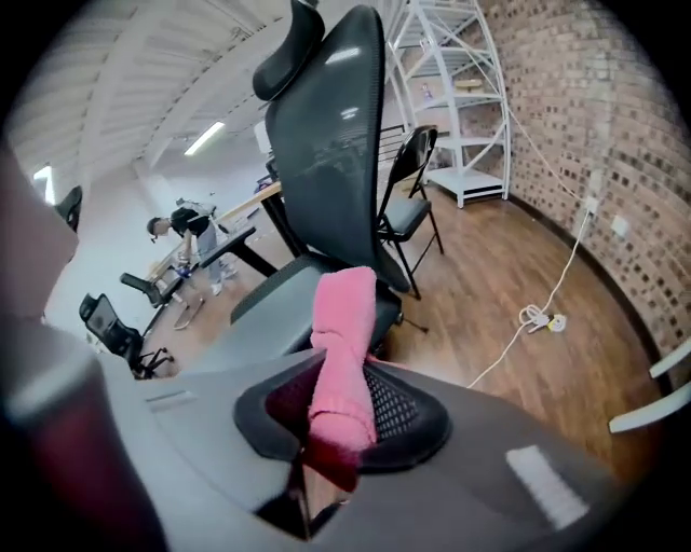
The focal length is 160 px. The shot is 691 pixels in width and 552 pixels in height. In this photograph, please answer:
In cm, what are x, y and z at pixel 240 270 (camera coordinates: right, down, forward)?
(-142.3, -1.2, 198.0)

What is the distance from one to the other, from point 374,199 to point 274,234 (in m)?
2.656

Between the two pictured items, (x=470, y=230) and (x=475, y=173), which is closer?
(x=470, y=230)

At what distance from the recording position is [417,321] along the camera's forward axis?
0.745 meters

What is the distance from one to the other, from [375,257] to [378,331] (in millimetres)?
168

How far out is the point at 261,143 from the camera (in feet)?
2.470

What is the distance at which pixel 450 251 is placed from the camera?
99.7cm

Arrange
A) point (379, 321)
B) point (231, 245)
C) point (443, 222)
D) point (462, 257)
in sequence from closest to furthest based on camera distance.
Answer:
point (379, 321) → point (231, 245) → point (462, 257) → point (443, 222)

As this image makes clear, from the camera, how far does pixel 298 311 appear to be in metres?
0.439

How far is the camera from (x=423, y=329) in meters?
0.707

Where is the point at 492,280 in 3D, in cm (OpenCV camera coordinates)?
(82.2, 5.5, 72.8)

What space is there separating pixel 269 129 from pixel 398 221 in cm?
62.9

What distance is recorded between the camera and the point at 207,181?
3.491 meters

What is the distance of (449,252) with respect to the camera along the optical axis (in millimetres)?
993

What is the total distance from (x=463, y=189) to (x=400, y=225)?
1.183m

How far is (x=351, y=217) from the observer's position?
30.0cm

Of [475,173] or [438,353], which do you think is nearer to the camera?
[438,353]
